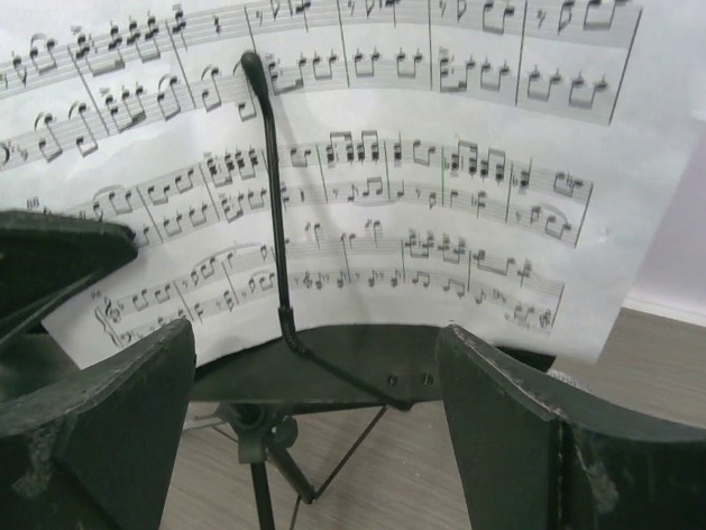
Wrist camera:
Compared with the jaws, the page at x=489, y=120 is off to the right.
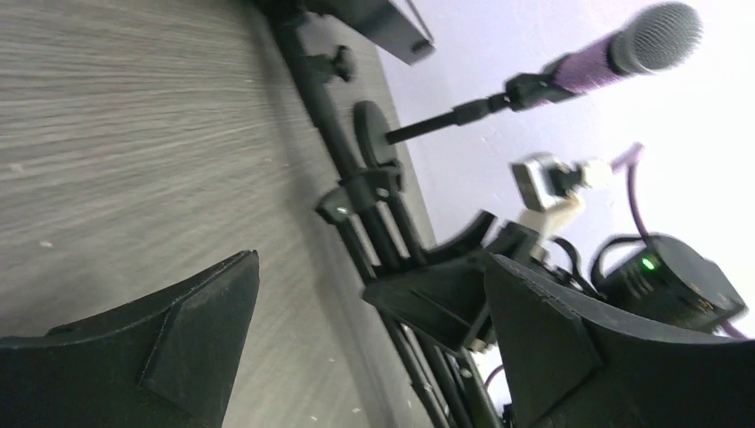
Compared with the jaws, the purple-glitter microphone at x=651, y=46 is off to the right.
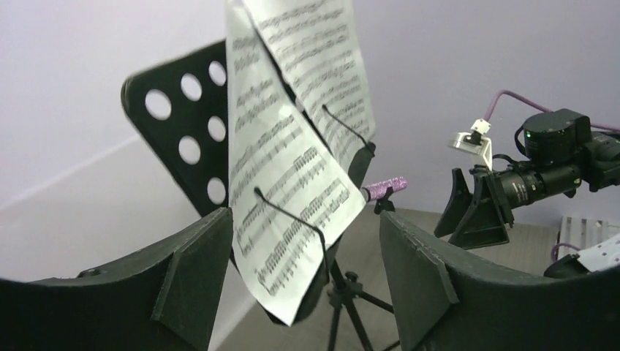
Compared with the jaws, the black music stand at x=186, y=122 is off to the left.
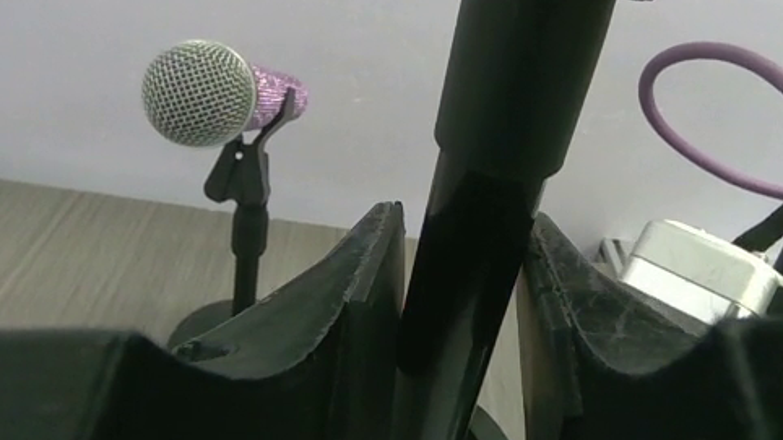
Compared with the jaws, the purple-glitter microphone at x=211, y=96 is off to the left.
